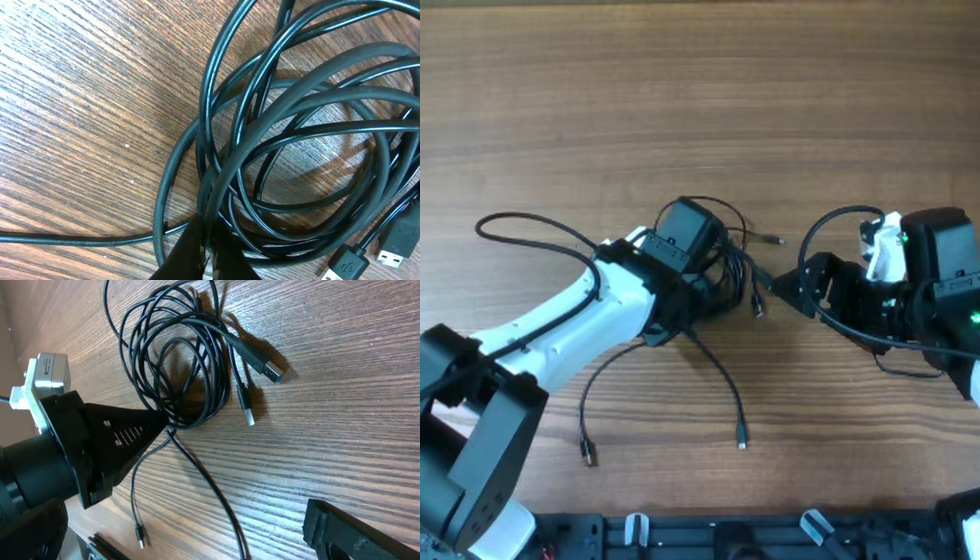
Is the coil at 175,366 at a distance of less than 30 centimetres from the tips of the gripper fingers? yes
